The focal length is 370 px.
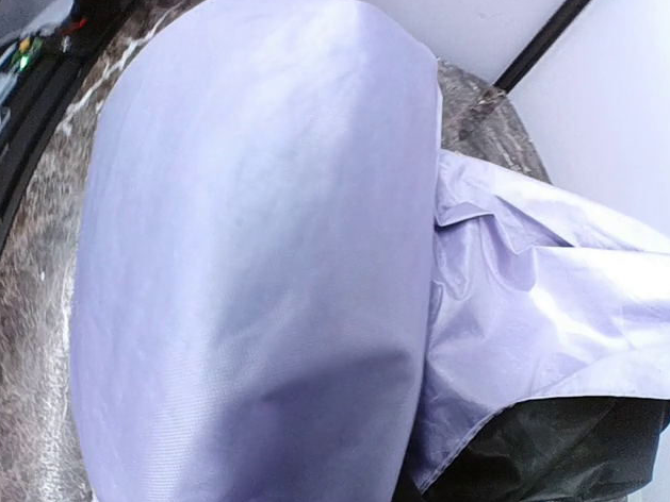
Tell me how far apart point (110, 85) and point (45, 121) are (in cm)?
7.9

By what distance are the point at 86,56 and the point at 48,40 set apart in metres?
0.069

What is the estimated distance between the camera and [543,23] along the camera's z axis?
0.586 metres

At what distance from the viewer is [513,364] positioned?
0.095 meters

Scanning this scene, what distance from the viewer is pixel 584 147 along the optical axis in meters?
0.535

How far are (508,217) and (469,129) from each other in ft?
1.557

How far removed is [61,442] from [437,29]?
0.818 meters

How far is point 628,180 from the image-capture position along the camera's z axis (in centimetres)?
44.8

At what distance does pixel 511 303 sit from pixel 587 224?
3.6 cm

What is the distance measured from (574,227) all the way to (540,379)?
4.8cm

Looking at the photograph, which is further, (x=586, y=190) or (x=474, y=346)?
(x=586, y=190)

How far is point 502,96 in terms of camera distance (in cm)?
66.9

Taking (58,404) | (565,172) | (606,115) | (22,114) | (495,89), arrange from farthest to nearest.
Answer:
(495,89), (565,172), (606,115), (22,114), (58,404)

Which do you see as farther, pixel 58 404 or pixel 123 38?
pixel 123 38

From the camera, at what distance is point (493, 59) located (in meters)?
0.677

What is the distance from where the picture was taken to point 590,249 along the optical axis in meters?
0.095

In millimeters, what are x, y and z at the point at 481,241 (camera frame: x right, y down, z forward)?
(46, -3, 108)

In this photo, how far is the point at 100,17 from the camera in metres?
0.318

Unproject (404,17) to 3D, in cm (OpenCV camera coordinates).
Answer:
(13.6, -45.0, 59.8)

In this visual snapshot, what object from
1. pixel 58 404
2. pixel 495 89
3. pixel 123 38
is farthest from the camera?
pixel 495 89

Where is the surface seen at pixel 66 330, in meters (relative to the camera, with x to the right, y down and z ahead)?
(-0.178, 0.053, 0.193)

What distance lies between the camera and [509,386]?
0.305ft

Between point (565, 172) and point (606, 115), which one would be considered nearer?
point (606, 115)
